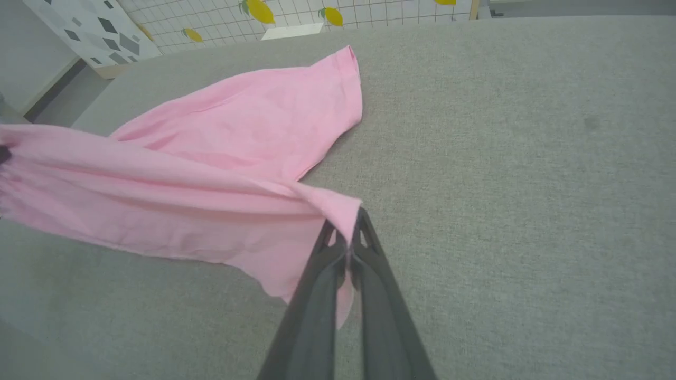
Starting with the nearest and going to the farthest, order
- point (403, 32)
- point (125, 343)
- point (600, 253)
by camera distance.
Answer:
point (600, 253) → point (125, 343) → point (403, 32)

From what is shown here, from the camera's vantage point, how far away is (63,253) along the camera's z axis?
0.28 m

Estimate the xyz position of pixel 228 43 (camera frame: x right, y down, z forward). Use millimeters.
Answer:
(-381, -518, 905)

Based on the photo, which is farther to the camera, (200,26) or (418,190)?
(200,26)

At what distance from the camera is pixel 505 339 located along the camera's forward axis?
16.1cm

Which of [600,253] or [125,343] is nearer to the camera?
[600,253]

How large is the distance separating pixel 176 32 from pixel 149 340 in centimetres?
108.0

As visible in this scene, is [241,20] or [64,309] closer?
[64,309]

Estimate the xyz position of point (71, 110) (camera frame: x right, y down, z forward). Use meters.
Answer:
(-1.263, -0.378, 1.185)

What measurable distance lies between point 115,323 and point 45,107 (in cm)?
178.5

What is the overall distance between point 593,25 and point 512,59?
0.11 meters

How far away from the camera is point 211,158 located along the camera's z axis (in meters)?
0.25

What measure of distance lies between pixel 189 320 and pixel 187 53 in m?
0.43

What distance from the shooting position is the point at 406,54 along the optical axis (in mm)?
305

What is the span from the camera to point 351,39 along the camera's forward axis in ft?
1.13

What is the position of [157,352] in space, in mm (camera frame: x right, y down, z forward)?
(-145, 133, 205)

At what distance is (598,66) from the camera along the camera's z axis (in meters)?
0.24

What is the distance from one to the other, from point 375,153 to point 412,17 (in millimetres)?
651

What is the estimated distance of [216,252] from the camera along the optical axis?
0.22 metres

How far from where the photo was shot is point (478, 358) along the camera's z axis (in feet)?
0.53

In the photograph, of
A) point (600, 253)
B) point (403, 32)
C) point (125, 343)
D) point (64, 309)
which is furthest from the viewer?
point (403, 32)

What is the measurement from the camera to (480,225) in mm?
193

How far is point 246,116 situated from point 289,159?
3.05 inches
